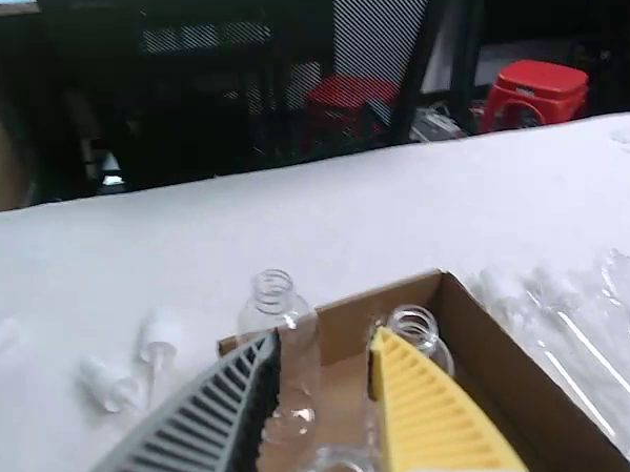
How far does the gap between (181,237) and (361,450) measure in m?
0.283

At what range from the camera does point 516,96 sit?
1.733 meters

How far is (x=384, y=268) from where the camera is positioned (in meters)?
0.410

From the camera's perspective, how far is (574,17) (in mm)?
2319

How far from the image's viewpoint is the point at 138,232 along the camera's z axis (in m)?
0.487

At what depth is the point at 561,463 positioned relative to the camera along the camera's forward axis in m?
0.264

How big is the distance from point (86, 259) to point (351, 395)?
0.296 m

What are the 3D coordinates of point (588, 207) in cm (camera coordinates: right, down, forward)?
(25.2, -2.6, 44.0)

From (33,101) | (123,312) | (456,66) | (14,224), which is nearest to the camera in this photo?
(123,312)

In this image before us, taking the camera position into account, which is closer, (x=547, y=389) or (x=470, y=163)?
(x=547, y=389)

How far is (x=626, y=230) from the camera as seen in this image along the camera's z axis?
41.1 cm

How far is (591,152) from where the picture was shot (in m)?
0.510

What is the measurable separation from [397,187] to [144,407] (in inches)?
12.51

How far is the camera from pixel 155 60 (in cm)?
61.9

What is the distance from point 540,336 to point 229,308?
23.7 cm

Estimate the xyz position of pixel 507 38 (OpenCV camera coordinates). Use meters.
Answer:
(0.928, -0.953, 2.313)

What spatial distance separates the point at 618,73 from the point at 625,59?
0.066 m

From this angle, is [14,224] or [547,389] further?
[14,224]

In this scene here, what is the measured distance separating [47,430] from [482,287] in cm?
32.7

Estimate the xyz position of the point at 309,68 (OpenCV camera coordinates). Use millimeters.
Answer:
(-7, -238, 680)

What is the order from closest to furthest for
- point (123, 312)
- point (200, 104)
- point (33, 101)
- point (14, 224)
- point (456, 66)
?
1. point (123, 312)
2. point (14, 224)
3. point (200, 104)
4. point (33, 101)
5. point (456, 66)

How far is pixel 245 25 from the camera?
2.031ft

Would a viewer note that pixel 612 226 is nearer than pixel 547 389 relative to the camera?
No
